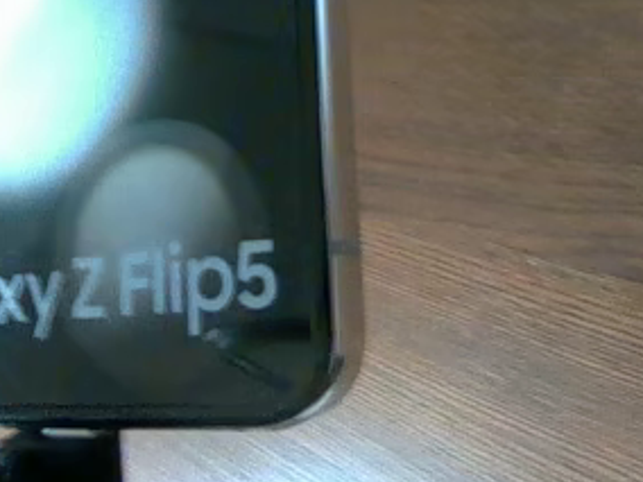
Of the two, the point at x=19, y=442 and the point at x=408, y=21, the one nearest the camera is the point at x=19, y=442.
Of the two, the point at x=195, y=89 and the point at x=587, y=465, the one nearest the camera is the point at x=195, y=89.
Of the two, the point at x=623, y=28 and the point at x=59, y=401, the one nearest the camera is the point at x=59, y=401.
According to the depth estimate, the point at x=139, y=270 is 81 millimeters from the camera.
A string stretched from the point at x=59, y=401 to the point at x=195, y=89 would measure 37 millimeters.
